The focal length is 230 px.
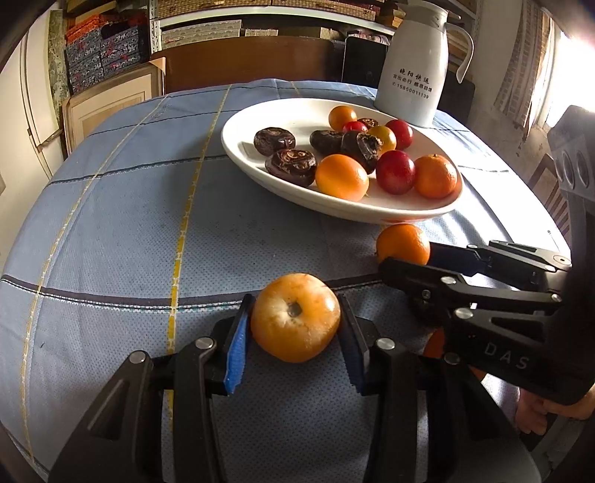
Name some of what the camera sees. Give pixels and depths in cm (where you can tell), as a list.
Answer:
- white carafe [413,60]
- yellow-orange fruit [296,318]: 9.4 cm
- plate [290,115]: 27.4 cm

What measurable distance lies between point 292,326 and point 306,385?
0.134 feet

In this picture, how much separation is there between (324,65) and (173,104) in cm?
91.0

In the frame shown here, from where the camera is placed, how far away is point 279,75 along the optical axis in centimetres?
90.0

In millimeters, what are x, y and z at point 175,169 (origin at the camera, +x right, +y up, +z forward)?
(-126, 80, 211)

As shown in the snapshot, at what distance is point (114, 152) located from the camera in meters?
0.236

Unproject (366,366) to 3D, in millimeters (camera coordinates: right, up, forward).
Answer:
(25, -43, 69)

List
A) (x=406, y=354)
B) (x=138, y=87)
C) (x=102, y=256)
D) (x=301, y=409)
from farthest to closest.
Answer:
(x=138, y=87) → (x=102, y=256) → (x=301, y=409) → (x=406, y=354)

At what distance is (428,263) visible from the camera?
5.67 inches

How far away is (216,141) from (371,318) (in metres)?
0.255

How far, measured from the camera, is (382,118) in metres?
0.283

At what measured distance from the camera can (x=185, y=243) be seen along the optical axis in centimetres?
15.3

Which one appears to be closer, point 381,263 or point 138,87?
point 381,263

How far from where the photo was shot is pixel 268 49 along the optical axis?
0.792 m

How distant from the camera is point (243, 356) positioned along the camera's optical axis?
8.7 centimetres

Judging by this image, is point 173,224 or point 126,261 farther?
point 173,224

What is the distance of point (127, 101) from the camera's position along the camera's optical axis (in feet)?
2.336

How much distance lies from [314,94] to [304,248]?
0.427 m
